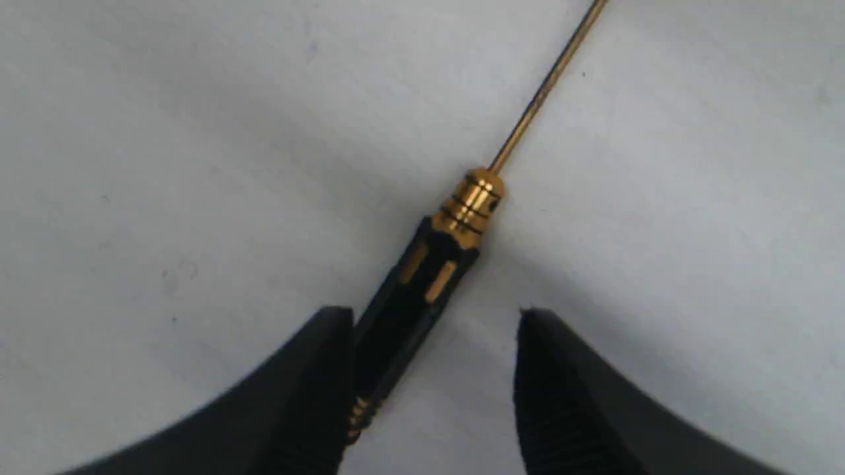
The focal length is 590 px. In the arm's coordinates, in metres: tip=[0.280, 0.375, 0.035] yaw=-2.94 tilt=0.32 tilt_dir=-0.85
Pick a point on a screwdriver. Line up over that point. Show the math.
Screwdriver: pixel (422, 290)
Where the gripper would land: (461, 296)
Gap right in the image ≈ -0.009 m
Gap up in the image ≈ 0.004 m
Image right, in the arm's axes = (cos(yaw), sin(yaw)) = (cos(-2.94), sin(-2.94)) = (-0.980, -0.200)
Image up, in the arm's axes = (-sin(yaw), cos(yaw)) = (0.200, -0.980)
Move = gap right * image right + gap up * image up = -0.009 * (-0.980, -0.200) + 0.004 * (0.200, -0.980) = (0.010, -0.002) m
Target = tip + move = (0.280, 0.375) + (0.010, -0.002) = (0.290, 0.373) m
Distance to move = sqrt(0.010^2 + (-0.002)^2) = 0.010 m
Lined up before the move (within 0.02 m)? 0.010 < 0.02, so yes
